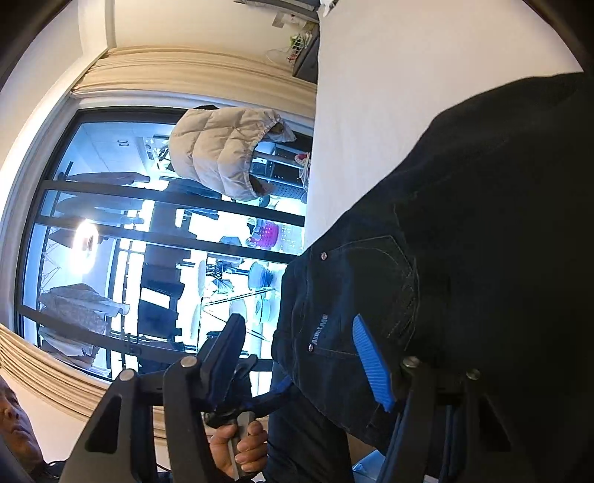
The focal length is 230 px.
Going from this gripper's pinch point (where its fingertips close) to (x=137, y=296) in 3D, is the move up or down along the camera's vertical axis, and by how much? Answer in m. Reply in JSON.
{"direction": "down", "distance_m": 0.492}

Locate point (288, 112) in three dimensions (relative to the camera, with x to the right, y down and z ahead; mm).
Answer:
(-113, -1153, 1623)

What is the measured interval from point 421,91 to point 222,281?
293.6 centimetres

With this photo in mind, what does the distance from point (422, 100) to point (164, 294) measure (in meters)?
2.869

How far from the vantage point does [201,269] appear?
8.407 feet

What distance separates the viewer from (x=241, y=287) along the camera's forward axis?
9.674ft

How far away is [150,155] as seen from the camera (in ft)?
6.329

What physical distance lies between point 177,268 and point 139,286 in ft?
1.904

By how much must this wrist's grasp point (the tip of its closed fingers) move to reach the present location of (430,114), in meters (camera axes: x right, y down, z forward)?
(0.143, -0.193, 0.065)

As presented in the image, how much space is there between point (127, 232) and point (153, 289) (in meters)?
1.429

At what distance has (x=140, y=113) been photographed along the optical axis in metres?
1.260

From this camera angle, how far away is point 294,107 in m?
1.648

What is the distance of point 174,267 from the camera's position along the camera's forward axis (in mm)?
2465

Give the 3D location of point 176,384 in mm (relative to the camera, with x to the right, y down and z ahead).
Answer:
(-46, 48, 65)

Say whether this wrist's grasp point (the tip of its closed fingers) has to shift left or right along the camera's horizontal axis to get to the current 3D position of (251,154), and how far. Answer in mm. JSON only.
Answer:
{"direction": "left", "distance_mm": 258}

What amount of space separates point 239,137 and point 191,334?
2.368 m

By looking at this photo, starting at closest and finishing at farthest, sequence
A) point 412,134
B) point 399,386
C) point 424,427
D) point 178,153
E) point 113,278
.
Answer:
point 424,427
point 399,386
point 412,134
point 178,153
point 113,278

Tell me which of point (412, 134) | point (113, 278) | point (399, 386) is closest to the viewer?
point (399, 386)

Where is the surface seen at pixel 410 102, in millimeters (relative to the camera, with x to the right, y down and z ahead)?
(140, -195, 225)

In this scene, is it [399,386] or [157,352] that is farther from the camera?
[157,352]

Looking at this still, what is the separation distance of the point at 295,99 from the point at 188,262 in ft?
7.019

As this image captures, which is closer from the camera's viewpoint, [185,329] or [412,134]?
[412,134]

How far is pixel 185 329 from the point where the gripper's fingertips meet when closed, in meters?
2.856

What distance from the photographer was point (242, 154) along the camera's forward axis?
1053mm

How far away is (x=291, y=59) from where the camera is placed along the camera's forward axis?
1.599 m

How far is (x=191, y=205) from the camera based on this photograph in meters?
1.412

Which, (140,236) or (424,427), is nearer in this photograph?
(424,427)
